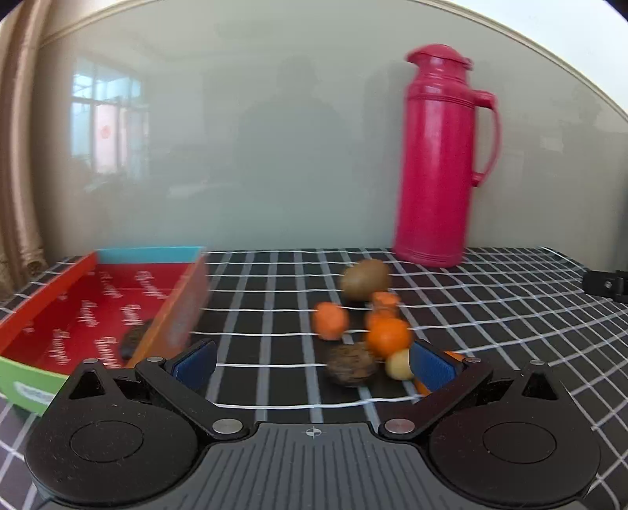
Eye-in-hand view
Looking at the picture, would you say the box @ <79, 316> is left or right of the small orange @ <330, 319>?
A: left B: right
A

From this view, does the small orange @ <330, 319> appear narrower than 1.5 cm?
A: Yes B: No
B

